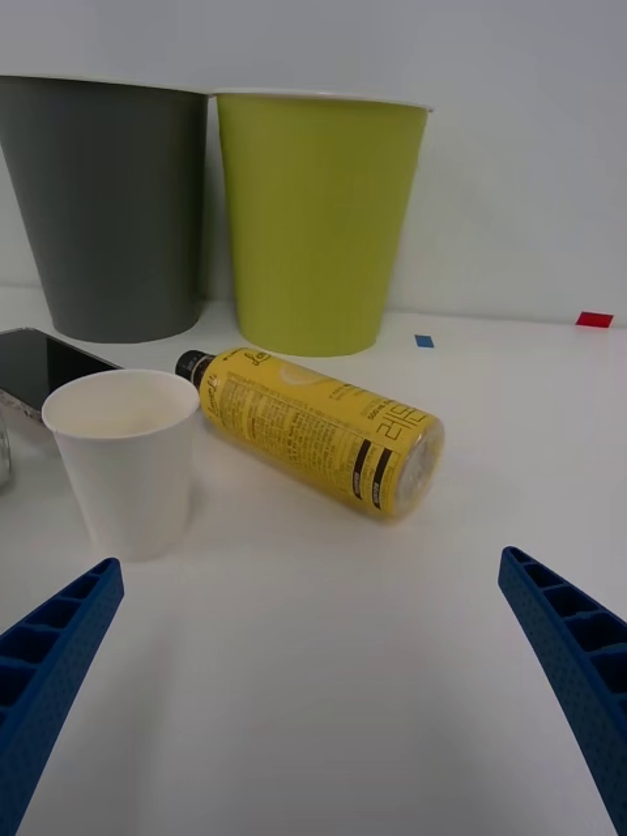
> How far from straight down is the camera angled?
about 61°
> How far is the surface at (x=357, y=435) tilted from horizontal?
about 49°
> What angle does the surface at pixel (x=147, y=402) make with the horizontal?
about 86°
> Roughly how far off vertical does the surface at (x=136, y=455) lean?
about 10°
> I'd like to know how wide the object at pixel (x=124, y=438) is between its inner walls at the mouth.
about 6.8 cm
